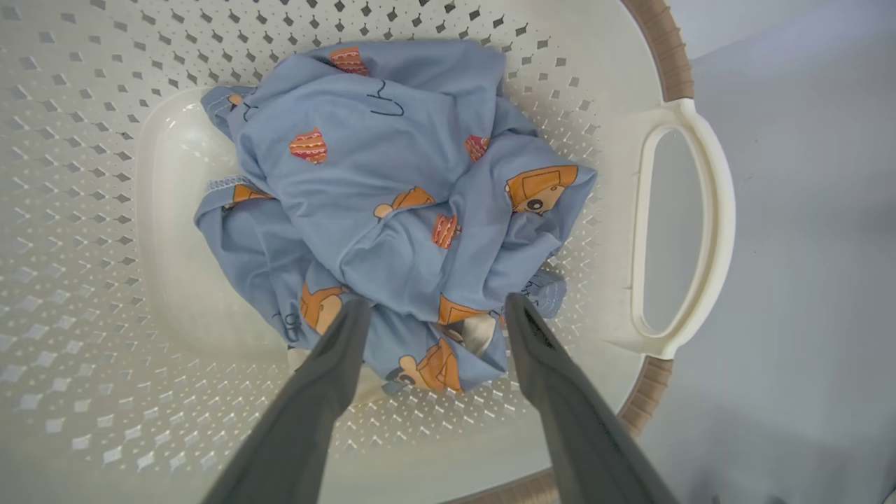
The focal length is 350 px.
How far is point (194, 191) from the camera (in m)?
0.20
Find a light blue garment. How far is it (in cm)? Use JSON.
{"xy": [387, 225], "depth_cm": 15.2}
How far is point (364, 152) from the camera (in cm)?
16.1
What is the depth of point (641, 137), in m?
0.15
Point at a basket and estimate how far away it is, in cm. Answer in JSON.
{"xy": [141, 379], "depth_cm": 16.6}
